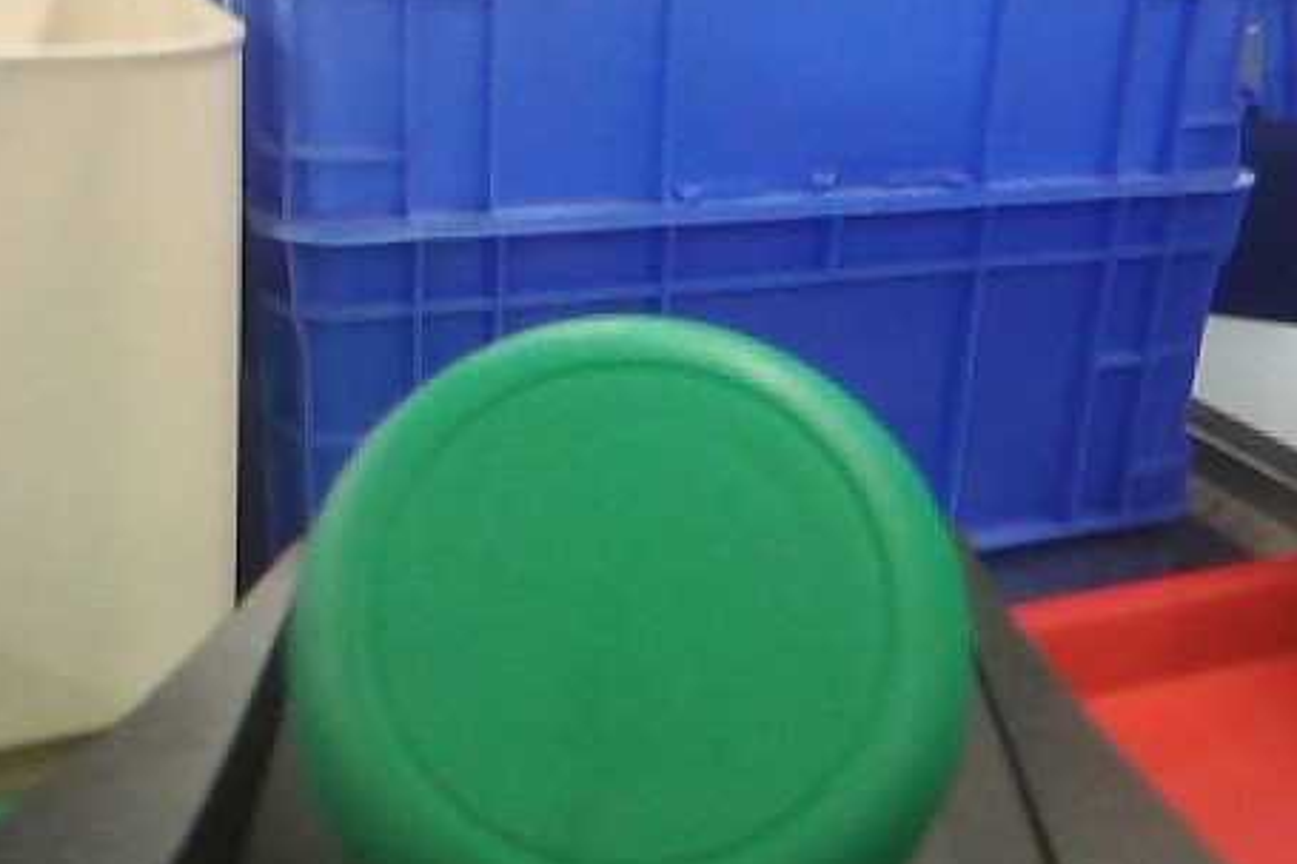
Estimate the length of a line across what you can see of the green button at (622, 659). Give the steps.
Actual size ≈ 3.6 cm
Edges: (295, 696), (969, 620)
Apparent size = √((969 − 295)² + (696 − 620)²) = 678 px
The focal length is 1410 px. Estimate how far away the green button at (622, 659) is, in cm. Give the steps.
Depth = focal length × actual size / apparent size = 1410 × 3.6 / 678 = 7.5 cm
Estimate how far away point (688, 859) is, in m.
0.07
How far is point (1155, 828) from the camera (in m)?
0.08
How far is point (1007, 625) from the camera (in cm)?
9.9
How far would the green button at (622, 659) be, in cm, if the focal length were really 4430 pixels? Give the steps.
Depth = focal length × actual size / apparent size = 4430 × 3.6 / 678 = 23.5 cm
